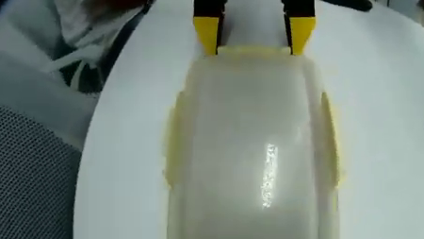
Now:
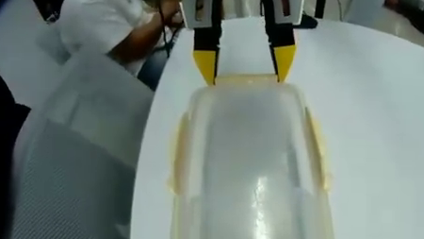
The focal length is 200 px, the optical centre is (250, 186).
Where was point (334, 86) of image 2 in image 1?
[406, 135]
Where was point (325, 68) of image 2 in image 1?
[392, 91]
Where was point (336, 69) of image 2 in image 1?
[407, 96]
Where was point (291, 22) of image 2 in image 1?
moved
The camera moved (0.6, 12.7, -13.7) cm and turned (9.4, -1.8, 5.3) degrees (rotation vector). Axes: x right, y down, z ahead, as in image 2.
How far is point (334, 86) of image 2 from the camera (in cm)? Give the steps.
Match in image 1: (406, 135)
Lens distortion: too large to triangulate
Depth ~ 27.9 cm
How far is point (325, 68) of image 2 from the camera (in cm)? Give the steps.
Match in image 1: (392, 91)
Lens distortion: too large to triangulate
Depth ~ 29.5 cm
